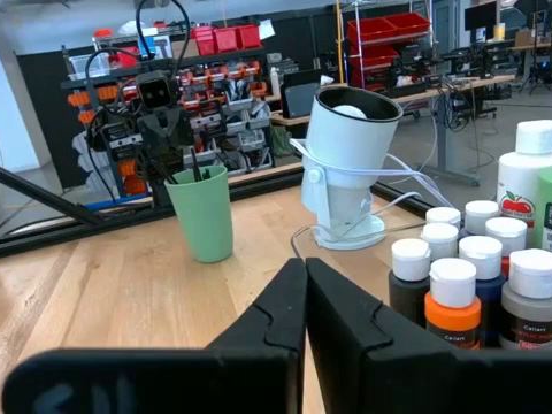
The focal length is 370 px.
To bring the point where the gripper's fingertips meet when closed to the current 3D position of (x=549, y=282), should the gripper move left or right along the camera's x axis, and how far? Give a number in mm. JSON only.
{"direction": "right", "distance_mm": 161}

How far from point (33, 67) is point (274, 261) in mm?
3802

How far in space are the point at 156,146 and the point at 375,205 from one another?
35.9cm

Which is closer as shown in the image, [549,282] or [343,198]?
[549,282]

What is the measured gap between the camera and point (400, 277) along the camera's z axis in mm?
285

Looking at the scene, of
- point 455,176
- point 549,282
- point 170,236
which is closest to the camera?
point 549,282

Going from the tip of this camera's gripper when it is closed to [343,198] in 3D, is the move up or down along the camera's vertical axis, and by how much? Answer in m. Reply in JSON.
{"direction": "up", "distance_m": 0.030}

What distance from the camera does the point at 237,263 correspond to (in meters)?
0.512

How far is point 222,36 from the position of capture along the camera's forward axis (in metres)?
2.085

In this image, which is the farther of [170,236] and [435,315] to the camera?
[170,236]

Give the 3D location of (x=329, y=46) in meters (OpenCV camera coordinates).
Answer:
(0.610, -1.843, 4.328)

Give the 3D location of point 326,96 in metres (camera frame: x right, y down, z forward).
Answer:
(0.062, -0.138, 0.471)

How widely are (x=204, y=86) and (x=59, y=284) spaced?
1816 mm

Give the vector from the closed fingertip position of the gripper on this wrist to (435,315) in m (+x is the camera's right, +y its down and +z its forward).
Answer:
(0.099, 0.054, 0.143)

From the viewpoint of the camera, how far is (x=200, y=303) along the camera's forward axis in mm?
437

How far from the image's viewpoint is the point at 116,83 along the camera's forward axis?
2328 millimetres

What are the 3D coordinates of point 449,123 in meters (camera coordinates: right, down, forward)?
(1.274, -0.615, 2.797)

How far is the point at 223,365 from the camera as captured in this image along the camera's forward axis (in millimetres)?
35

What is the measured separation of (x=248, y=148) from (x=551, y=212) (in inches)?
82.26

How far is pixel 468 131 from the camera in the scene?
369.0 cm

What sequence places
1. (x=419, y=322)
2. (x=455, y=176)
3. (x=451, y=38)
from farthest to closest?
1. (x=451, y=38)
2. (x=455, y=176)
3. (x=419, y=322)

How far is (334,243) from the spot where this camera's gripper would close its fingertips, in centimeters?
40.4

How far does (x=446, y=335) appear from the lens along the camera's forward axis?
25.2 centimetres

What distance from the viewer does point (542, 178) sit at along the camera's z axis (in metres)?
0.272

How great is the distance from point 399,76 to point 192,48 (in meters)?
1.473

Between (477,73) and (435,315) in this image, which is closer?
(435,315)

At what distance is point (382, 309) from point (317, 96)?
1.363 ft
